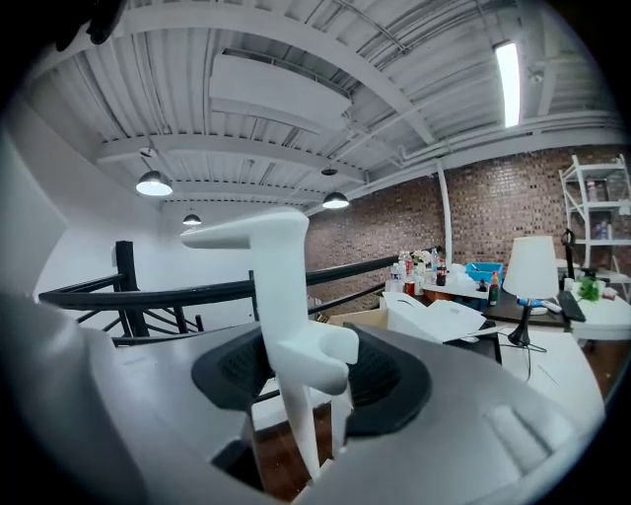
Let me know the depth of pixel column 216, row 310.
4.5m.
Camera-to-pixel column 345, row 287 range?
4.5m.
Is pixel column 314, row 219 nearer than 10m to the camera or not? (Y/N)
Y.
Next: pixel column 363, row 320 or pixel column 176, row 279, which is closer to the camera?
Pixel column 363, row 320.
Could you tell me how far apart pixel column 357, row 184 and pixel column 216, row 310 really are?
6.1m.
